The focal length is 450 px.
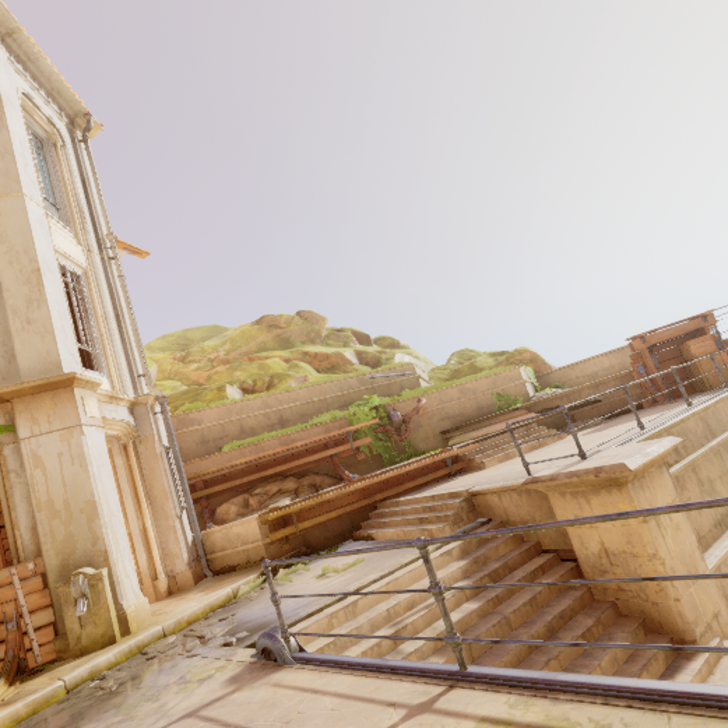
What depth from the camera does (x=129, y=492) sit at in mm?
9473

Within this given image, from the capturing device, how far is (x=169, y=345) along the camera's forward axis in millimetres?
29923

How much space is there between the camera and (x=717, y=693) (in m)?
2.29

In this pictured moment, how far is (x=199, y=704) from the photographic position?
12.9ft

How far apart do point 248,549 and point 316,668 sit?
20.8ft

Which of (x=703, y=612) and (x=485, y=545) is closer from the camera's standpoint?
(x=703, y=612)

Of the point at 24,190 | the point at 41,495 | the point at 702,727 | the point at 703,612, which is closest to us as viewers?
the point at 702,727

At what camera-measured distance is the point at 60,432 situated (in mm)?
7339

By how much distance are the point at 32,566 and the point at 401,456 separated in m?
10.0

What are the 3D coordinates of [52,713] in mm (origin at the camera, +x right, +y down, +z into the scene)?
(-3701, 4159, 4786)

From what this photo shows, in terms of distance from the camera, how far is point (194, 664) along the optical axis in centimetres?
504

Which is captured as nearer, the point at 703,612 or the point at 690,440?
the point at 703,612

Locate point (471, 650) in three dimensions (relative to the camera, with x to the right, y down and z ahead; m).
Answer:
(1.30, 3.52, 5.35)

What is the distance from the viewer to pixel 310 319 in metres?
29.5

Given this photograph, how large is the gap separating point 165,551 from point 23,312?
5696mm

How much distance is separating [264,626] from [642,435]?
6.83 meters

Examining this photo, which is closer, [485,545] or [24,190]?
[485,545]

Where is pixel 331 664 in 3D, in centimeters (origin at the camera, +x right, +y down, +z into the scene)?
(-30, 278, 393)

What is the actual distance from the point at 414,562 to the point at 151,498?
6.27 m

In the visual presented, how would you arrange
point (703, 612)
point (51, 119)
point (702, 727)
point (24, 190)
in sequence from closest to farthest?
point (702, 727)
point (703, 612)
point (24, 190)
point (51, 119)

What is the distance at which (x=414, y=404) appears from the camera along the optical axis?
15168 millimetres

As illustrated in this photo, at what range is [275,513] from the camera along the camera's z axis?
9.17 m

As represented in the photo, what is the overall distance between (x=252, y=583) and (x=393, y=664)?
5.60m
